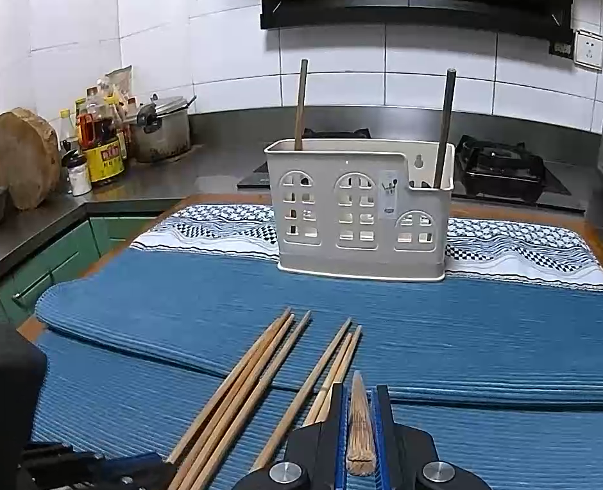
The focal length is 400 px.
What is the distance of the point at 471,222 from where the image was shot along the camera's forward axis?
0.55 m

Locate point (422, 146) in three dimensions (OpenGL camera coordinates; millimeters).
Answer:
(129, 110, -409)

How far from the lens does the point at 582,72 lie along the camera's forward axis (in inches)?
34.75

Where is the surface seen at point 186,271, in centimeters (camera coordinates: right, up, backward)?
(-14.5, -3.0, -48.3)

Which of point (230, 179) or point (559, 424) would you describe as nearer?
point (559, 424)

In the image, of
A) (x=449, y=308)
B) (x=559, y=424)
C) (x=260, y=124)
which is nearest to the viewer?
(x=559, y=424)

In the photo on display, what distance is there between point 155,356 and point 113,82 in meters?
1.28

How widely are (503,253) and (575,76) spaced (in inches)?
34.91

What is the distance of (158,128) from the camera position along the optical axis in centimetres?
111.5

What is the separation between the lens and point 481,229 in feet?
1.71

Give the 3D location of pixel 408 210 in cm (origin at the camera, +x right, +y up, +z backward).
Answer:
(10.7, 3.6, -38.7)

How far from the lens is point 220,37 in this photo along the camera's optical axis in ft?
3.88

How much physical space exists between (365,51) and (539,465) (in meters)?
1.15

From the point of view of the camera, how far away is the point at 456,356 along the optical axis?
0.30 metres

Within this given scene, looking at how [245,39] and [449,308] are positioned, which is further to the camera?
[245,39]

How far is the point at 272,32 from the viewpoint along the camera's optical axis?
113.2 centimetres

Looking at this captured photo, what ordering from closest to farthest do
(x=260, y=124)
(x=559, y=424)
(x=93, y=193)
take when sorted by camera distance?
(x=559, y=424) < (x=93, y=193) < (x=260, y=124)

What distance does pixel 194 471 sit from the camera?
0.23 m

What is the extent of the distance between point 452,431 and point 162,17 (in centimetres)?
148.6

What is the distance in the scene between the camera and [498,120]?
40.50 inches

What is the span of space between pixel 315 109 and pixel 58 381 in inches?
41.66

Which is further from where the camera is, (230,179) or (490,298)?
(230,179)

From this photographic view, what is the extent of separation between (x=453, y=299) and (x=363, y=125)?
88.7 centimetres
